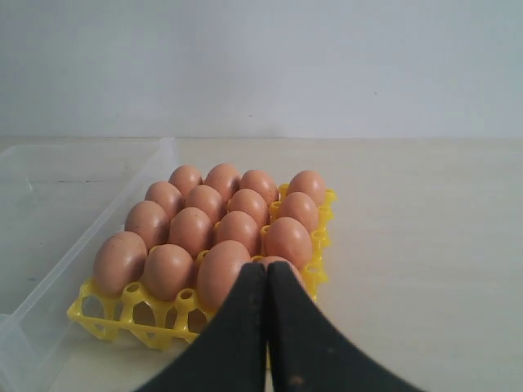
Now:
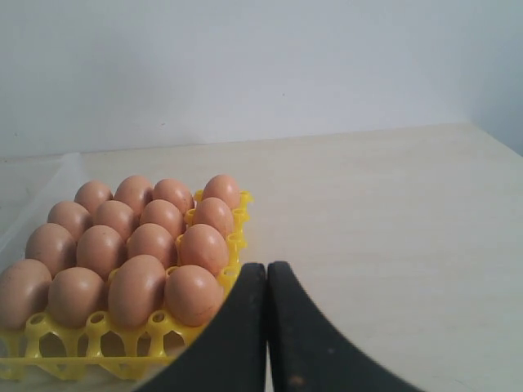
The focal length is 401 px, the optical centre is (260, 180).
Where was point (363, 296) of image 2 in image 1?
[452, 313]
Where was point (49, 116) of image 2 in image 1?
[149, 101]
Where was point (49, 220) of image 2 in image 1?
[147, 198]
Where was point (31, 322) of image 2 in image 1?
[127, 289]
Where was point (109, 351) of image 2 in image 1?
[194, 327]
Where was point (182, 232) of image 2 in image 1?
[267, 223]
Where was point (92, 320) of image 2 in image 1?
[182, 296]
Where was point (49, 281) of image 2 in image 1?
[145, 254]
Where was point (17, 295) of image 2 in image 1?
[118, 263]
